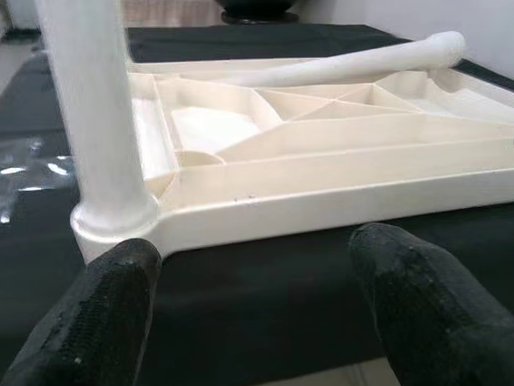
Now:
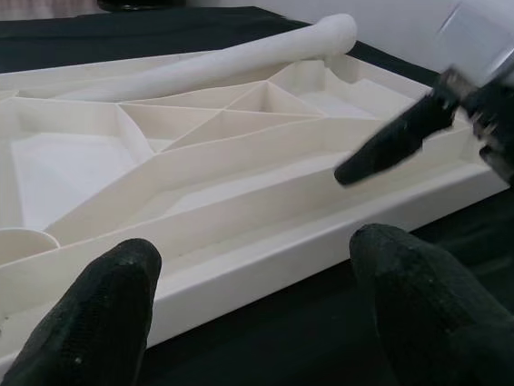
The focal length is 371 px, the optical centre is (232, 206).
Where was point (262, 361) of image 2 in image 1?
hidden
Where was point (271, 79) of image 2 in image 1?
[377, 83]
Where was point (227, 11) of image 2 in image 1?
[339, 28]
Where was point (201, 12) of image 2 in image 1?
[314, 27]
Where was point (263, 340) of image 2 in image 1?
hidden
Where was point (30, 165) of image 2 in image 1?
[190, 123]
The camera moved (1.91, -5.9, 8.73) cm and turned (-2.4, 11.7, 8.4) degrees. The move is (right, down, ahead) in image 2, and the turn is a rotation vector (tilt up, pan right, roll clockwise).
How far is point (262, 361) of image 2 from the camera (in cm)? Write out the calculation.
Same point in image 1: hidden, so can't triangulate
Estimated depth ≈ 18.2 cm
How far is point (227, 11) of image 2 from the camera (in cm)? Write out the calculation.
Same point in image 1: (339, 28)
Lens distortion: small
Without the rotation = (339, 28) rotated by (2.4, -11.7, -8.4) degrees = (234, 6)
Disparity in x = 234 - 227 = 7 px, too small to triangulate
Estimated depth ≈ 86.2 cm
